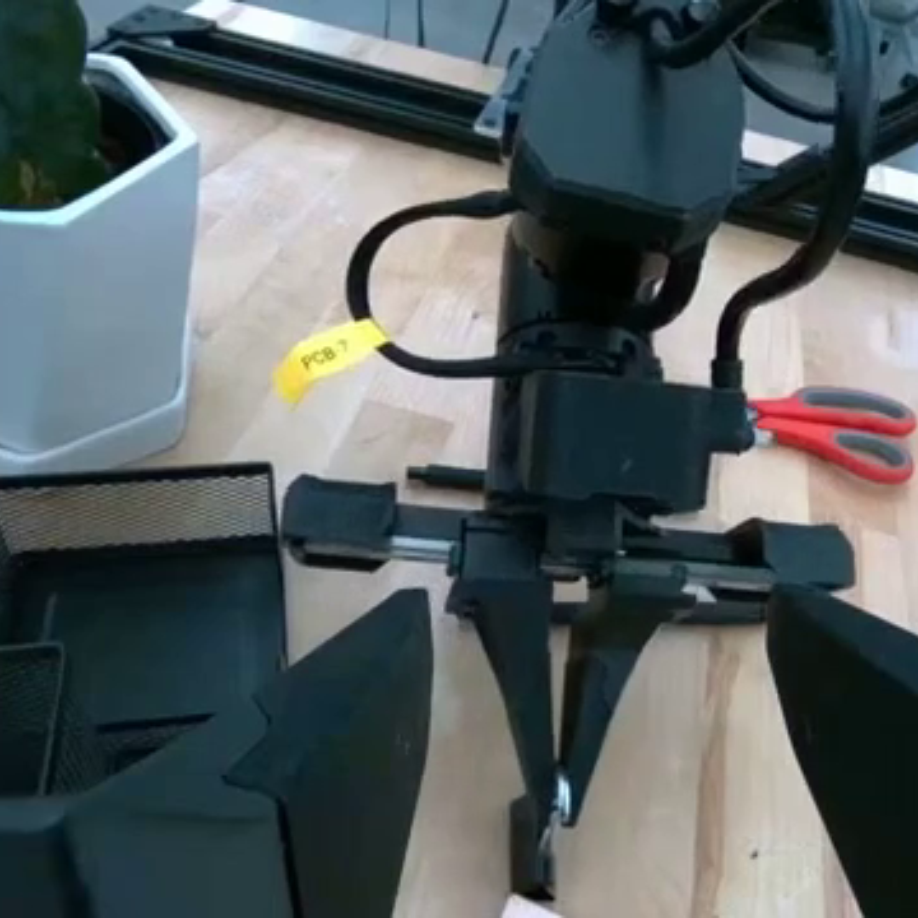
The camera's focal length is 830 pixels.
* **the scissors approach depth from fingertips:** 34 cm
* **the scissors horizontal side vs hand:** Right
